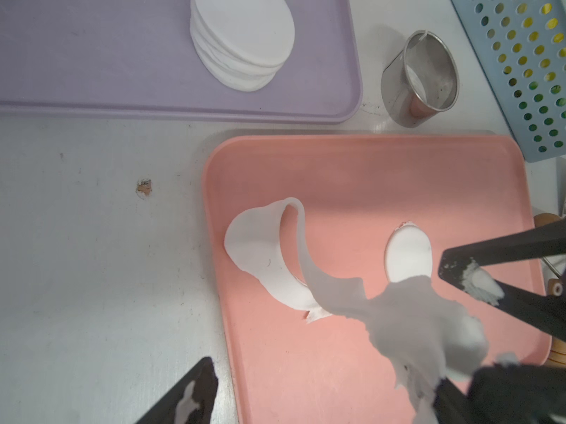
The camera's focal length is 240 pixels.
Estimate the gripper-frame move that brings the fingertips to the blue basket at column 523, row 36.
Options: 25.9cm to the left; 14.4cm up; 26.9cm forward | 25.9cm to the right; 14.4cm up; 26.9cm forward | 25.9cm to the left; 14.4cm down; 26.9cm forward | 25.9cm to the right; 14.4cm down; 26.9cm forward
25.9cm to the right; 14.4cm up; 26.9cm forward
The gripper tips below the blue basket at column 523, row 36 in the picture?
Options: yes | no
yes
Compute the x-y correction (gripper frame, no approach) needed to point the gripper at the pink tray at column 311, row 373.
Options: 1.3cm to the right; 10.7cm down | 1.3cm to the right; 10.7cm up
1.3cm to the right; 10.7cm down
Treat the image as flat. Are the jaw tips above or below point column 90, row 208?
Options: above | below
below
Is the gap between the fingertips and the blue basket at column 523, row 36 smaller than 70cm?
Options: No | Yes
Yes
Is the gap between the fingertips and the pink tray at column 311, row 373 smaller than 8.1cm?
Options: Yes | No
No
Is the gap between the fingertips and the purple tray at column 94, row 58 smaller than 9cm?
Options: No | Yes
No
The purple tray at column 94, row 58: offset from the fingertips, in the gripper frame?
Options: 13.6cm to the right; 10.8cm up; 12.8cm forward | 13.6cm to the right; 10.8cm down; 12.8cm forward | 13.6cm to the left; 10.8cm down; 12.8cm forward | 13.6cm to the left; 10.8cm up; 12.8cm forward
13.6cm to the left; 10.8cm up; 12.8cm forward
